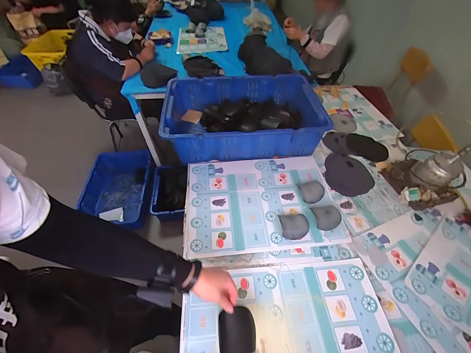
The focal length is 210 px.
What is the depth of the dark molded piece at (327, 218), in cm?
71.5
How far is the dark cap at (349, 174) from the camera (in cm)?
89.3
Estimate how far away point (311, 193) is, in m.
0.762
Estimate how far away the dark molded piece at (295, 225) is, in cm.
69.2
